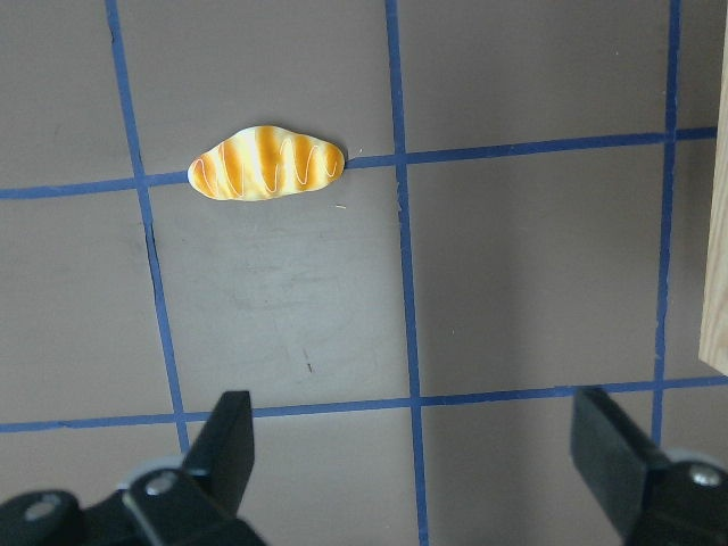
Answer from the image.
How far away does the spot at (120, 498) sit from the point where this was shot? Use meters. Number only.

0.101

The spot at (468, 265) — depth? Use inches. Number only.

19.9

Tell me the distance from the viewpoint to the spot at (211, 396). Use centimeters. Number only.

54.3

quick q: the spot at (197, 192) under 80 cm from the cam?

Yes

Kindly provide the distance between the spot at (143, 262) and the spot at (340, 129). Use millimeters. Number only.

228

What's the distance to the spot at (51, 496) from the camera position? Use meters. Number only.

0.094

